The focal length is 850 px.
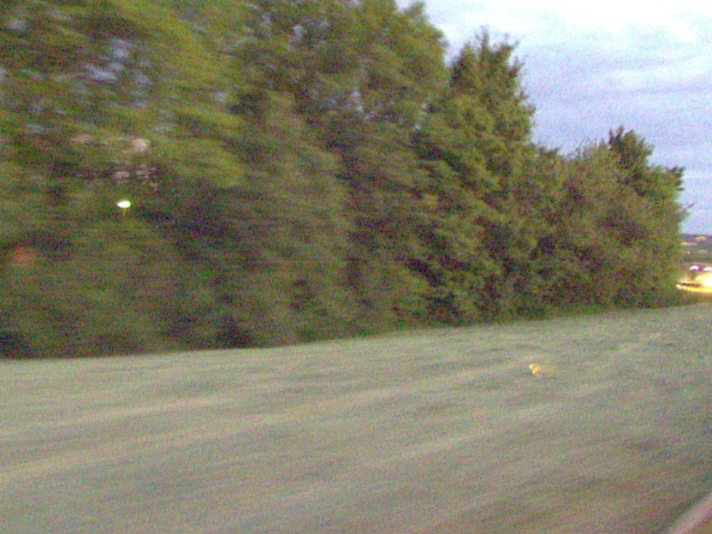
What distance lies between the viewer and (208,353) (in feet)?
56.7

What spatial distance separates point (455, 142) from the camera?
103 ft

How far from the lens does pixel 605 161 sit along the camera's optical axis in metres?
46.4

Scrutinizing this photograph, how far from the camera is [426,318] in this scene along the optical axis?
102ft

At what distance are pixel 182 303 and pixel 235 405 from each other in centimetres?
1107

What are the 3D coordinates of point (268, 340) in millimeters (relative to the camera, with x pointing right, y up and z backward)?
(-2117, -1691, -20211)

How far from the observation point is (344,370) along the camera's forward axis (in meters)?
12.9

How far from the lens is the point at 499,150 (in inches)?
1249

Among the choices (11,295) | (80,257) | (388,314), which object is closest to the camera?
(11,295)

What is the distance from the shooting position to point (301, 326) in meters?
21.5

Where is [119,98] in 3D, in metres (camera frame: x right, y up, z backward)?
(-6.15, 4.21, -21.51)

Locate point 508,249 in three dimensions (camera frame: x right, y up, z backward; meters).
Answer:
(5.58, 0.62, -33.14)

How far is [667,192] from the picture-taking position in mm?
45551

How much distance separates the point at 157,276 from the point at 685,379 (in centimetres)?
1187

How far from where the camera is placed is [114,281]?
18.4 metres

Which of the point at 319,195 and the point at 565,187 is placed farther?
the point at 565,187

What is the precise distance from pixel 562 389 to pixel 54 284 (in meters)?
10.7

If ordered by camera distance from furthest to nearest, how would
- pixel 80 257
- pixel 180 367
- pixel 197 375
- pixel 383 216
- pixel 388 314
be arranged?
1. pixel 383 216
2. pixel 388 314
3. pixel 80 257
4. pixel 180 367
5. pixel 197 375

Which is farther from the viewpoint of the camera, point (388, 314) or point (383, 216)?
point (383, 216)

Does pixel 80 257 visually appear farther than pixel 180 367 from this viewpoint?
Yes

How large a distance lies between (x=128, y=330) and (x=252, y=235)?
13.5 feet

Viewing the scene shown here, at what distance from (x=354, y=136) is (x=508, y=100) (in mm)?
8797

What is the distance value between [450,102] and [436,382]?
2168 cm
